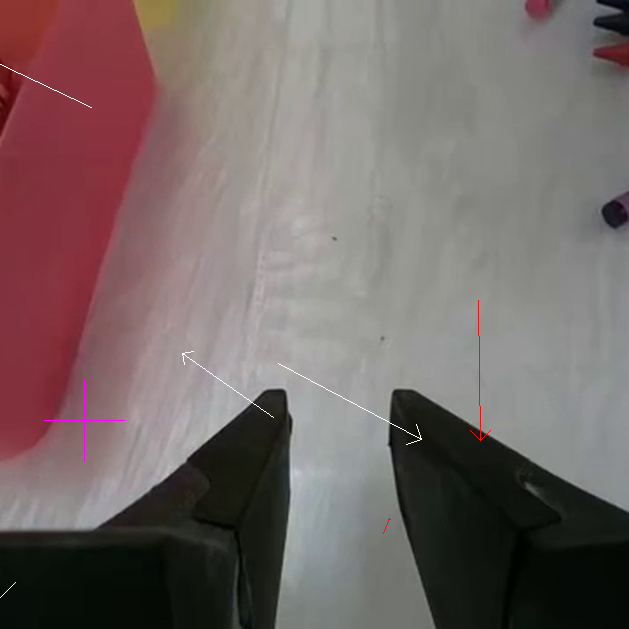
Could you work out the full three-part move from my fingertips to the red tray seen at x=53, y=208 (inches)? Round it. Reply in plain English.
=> 3 in to the left, 1 in up and 3 in forward in the gripper frame.
